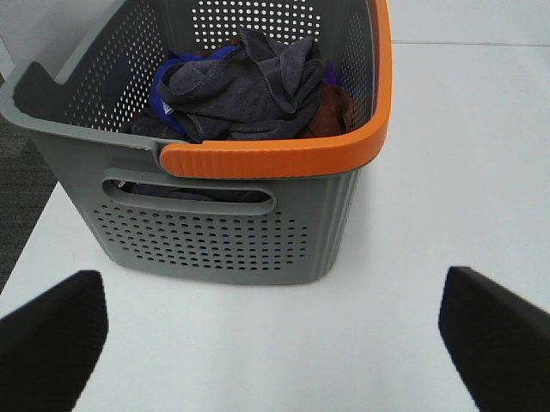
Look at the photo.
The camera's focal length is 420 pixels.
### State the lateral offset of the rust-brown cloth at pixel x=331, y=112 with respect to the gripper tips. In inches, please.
right: 2.6in

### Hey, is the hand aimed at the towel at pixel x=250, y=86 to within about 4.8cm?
yes

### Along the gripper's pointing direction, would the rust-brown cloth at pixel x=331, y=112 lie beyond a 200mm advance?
yes

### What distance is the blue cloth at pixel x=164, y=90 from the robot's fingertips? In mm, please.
325mm

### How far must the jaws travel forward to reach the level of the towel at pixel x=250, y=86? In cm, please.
31.0cm

